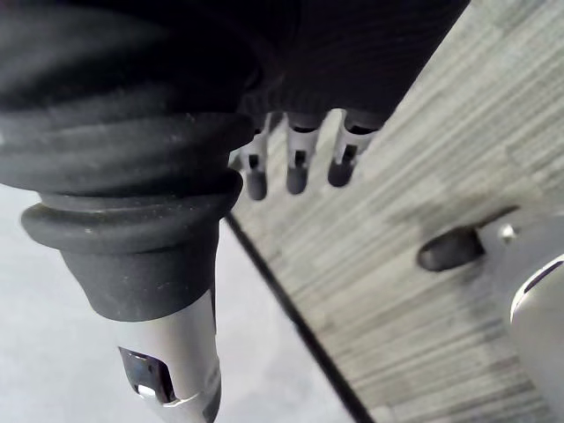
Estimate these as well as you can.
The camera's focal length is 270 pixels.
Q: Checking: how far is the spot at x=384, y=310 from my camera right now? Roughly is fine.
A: 55 centimeters
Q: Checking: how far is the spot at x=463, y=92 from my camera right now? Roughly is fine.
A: 44 centimeters
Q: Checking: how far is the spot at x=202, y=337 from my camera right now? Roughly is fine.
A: 7 centimeters
